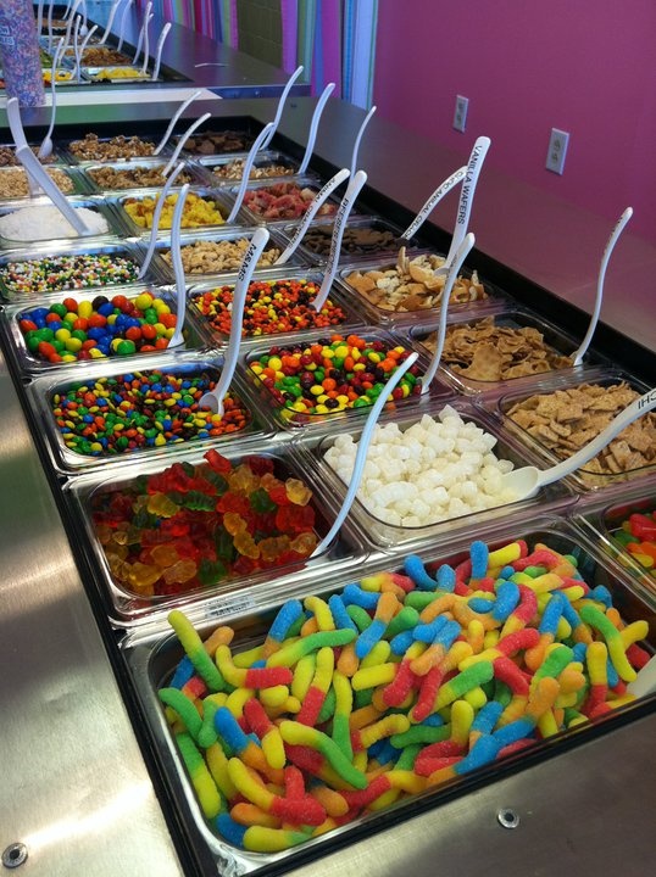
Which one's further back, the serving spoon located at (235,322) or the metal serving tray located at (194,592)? the serving spoon
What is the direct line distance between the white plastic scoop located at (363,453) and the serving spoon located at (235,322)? 19.5 cm
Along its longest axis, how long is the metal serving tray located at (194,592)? 17.9 cm
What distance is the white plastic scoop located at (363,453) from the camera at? 78.2 cm
